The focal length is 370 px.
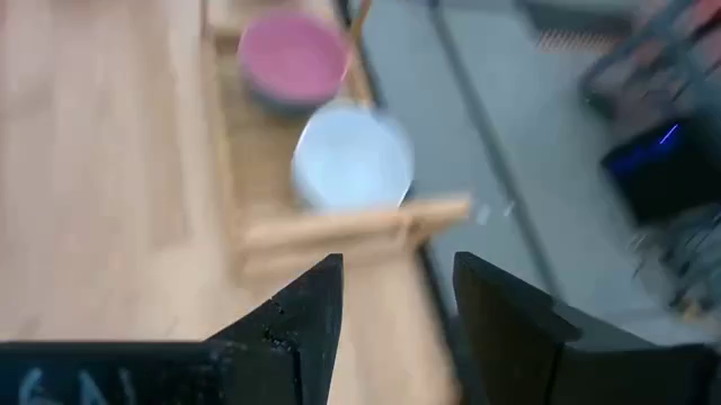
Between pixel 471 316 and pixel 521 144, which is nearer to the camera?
pixel 471 316

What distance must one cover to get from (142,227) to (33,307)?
0.416ft

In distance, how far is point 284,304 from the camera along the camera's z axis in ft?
0.233

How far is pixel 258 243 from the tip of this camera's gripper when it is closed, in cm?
23.8

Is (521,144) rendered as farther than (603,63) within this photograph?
No

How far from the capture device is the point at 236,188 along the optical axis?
0.490m

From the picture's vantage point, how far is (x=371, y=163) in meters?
0.480

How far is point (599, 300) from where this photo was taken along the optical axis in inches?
68.81

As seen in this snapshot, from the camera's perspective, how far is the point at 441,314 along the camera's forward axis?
0.519 metres

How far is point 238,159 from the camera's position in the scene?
0.508 metres

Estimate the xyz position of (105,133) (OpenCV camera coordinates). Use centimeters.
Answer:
(-33.4, -9.4, 46.7)

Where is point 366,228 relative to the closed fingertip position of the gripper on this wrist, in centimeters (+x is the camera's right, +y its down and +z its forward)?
(-0.6, 0.5, 25.2)

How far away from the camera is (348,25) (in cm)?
67.9

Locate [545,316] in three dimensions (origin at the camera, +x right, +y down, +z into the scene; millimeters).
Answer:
(33, 20, 66)

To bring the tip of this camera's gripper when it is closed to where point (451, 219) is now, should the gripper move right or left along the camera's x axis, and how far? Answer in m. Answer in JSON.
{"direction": "right", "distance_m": 0.090}

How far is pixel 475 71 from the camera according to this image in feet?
6.924

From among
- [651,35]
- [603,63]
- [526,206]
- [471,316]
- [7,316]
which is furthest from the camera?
[603,63]

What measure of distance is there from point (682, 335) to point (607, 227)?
62.9 cm

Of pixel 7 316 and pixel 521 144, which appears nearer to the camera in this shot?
pixel 7 316

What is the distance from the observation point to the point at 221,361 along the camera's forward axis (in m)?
0.035

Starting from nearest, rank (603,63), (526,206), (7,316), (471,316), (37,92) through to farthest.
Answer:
(471,316) < (7,316) < (37,92) < (526,206) < (603,63)

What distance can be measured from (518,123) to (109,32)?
2000 mm

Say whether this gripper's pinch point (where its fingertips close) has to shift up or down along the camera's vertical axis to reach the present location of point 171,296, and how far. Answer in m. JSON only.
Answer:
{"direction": "down", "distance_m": 0.088}

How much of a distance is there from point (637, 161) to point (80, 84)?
94.76 inches

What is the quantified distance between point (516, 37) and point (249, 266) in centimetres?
256.1

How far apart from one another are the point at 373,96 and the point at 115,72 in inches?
15.29

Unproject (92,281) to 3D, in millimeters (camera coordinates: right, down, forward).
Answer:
(-299, 85, 399)
